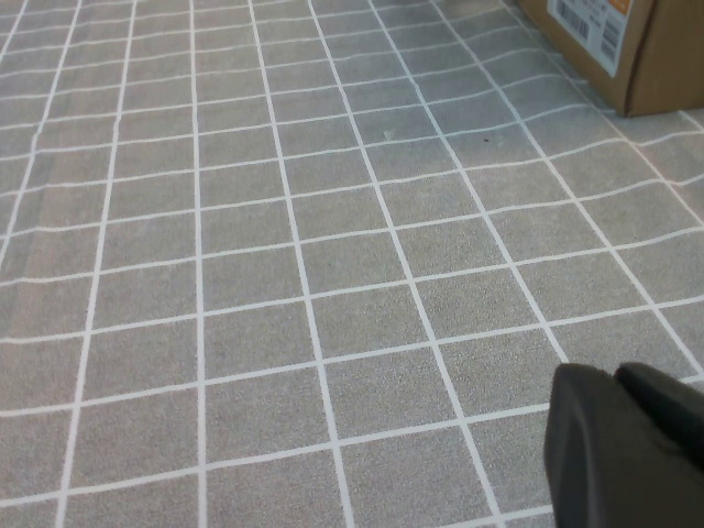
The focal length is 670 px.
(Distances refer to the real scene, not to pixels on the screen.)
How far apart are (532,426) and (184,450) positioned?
130 mm

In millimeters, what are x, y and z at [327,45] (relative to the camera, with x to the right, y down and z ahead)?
(-16, -172, 494)

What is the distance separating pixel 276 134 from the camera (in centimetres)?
40.7

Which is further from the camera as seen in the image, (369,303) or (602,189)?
(602,189)

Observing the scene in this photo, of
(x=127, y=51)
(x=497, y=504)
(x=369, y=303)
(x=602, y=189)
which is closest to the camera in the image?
(x=497, y=504)

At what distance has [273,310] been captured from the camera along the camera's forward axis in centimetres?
29.9

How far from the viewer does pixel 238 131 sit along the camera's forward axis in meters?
0.41

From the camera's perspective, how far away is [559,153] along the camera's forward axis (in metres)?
0.38

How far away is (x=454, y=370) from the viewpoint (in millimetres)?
270

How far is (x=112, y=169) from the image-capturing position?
15.24 inches

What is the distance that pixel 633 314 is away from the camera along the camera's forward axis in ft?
0.94

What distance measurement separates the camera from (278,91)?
446 millimetres

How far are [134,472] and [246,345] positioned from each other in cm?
6.8

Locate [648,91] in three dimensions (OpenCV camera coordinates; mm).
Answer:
(173, -108, 388)

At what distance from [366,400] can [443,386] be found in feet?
0.10

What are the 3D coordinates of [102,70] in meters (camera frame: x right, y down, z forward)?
(-0.175, -0.149, 0.480)

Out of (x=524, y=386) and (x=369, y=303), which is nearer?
(x=524, y=386)

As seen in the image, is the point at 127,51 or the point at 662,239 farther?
the point at 127,51

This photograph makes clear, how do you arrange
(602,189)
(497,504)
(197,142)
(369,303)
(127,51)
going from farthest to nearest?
1. (127,51)
2. (197,142)
3. (602,189)
4. (369,303)
5. (497,504)

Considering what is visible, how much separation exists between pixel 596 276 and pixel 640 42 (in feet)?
0.50

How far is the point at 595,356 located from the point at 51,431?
0.22m

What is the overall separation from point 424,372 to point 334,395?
3.7cm

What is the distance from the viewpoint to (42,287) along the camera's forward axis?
1.041ft
